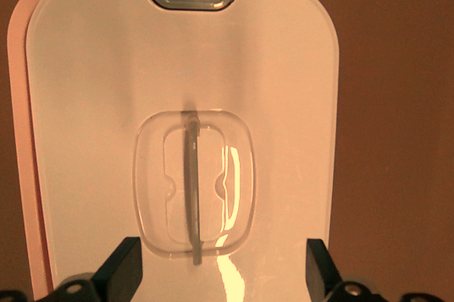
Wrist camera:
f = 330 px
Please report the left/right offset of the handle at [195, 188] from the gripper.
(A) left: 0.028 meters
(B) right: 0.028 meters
A
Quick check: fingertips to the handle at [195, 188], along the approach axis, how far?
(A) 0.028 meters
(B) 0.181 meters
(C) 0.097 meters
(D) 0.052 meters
C
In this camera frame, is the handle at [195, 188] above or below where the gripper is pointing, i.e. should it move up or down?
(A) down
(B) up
B
